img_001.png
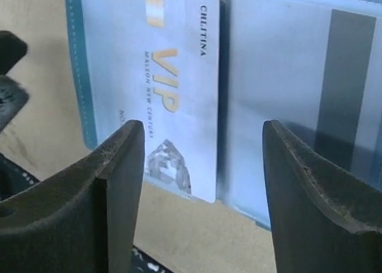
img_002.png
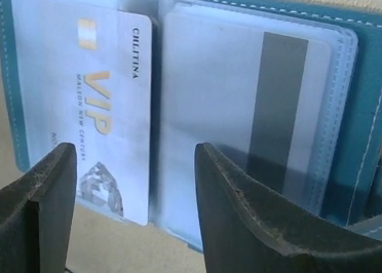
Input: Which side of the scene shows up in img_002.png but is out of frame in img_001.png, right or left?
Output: right
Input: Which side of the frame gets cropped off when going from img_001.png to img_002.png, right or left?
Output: left
